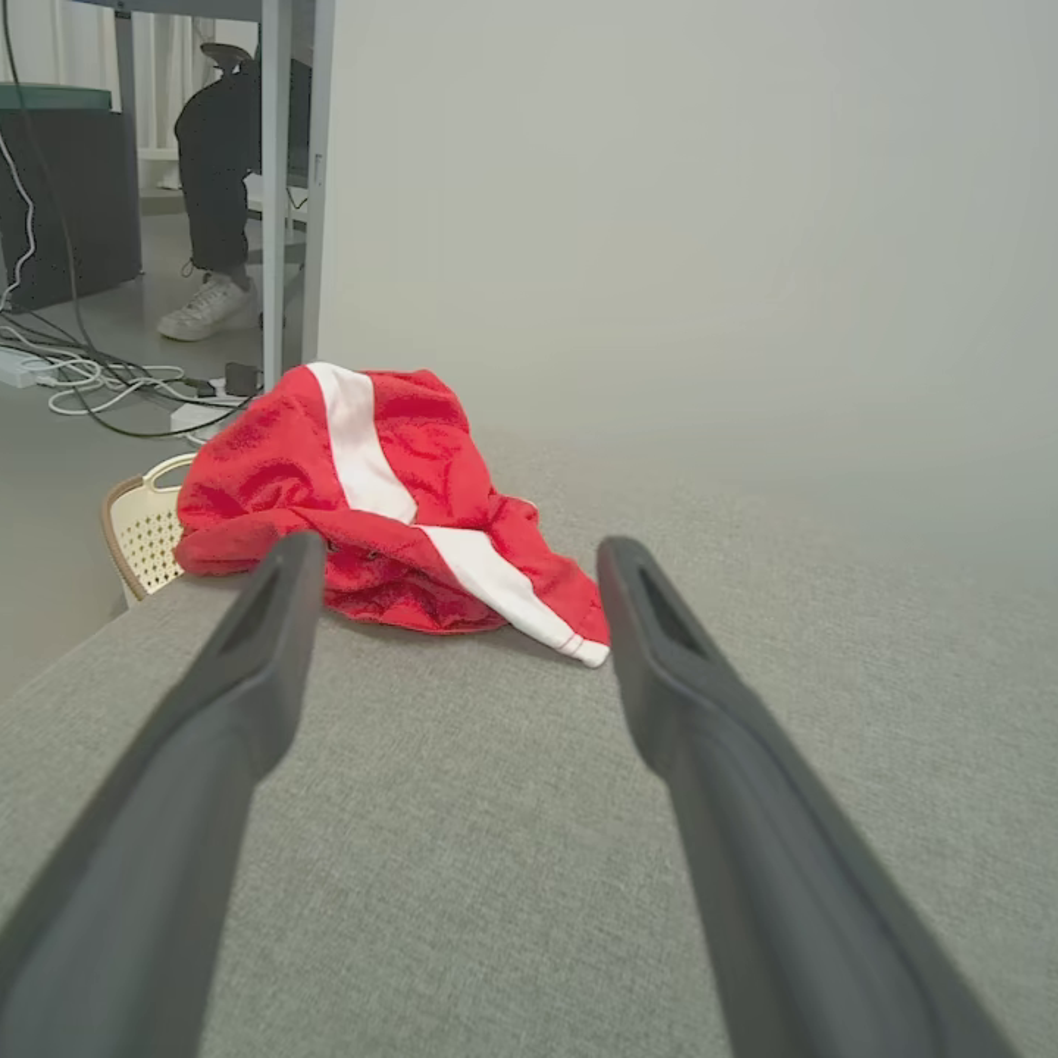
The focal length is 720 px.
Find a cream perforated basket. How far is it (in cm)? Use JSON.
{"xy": [140, 504], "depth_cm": 86.1}
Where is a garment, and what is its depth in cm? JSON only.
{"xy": [343, 460], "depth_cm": 40.1}
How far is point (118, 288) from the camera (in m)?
2.117
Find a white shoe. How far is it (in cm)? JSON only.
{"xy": [219, 303], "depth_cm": 190.1}
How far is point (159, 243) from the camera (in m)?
2.630
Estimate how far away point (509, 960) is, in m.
0.213
